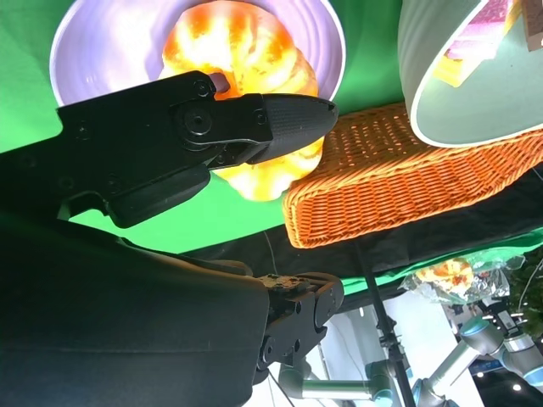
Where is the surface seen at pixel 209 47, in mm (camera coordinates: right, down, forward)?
(-39, -90, 189)

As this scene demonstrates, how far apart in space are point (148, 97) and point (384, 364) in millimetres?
1569

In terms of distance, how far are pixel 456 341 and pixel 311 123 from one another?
2155 mm

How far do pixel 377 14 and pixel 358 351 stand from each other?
1.731m

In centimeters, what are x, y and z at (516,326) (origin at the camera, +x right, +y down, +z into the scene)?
(74.3, 38.5, 100.9)

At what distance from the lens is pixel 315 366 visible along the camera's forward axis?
1857mm

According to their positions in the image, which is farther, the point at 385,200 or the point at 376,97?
the point at 385,200

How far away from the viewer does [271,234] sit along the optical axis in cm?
92.7

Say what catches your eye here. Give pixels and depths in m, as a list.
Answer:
- black stand pole [381, 326]: 0.803 m

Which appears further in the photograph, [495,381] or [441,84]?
[495,381]

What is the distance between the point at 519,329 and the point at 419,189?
0.885m

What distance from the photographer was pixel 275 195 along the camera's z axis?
289 millimetres

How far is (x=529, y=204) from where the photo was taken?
2.924 feet

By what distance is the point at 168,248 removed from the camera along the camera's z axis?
0.543 m

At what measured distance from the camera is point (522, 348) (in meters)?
0.986

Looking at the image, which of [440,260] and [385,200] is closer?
[385,200]

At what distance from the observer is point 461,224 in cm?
89.5

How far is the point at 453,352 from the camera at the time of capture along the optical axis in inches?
57.22
